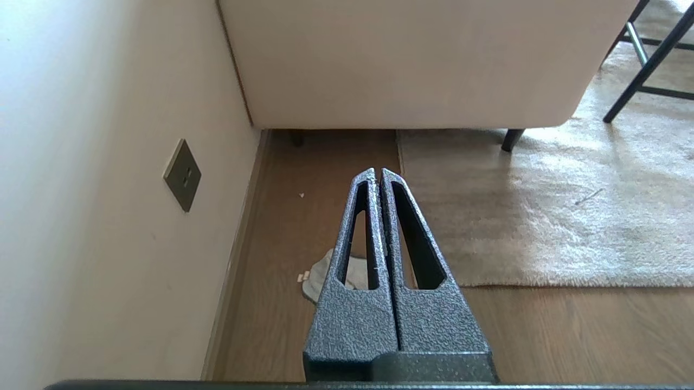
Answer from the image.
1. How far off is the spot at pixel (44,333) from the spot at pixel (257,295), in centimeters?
52.0 cm.
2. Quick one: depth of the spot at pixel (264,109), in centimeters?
88.8 cm.
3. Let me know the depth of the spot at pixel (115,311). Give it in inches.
15.4 in.
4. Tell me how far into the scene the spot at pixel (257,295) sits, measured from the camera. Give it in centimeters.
80.5 cm.
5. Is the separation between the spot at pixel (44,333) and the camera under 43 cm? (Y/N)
Y.
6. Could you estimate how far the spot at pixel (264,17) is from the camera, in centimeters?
71.0 cm.
